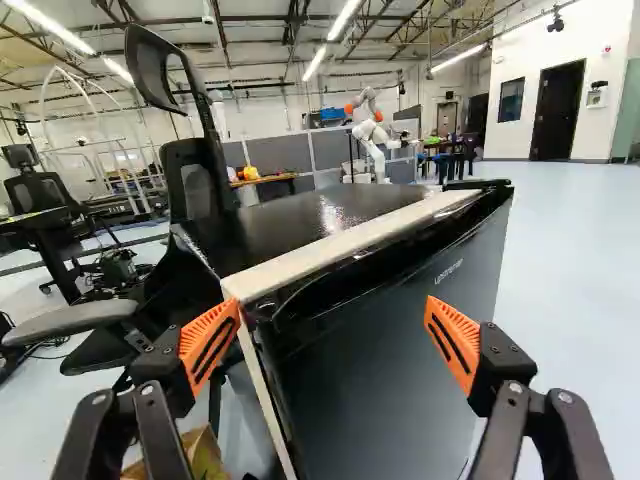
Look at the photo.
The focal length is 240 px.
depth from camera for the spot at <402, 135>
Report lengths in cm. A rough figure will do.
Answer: 267 cm
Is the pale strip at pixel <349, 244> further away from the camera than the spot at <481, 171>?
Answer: No
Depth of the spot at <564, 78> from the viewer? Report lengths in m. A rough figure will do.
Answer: 4.89 m
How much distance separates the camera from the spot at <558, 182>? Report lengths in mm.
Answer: 3685 mm
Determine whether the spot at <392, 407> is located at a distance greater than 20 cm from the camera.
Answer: Yes
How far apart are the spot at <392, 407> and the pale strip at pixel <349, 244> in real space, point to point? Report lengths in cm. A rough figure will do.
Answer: 20 cm
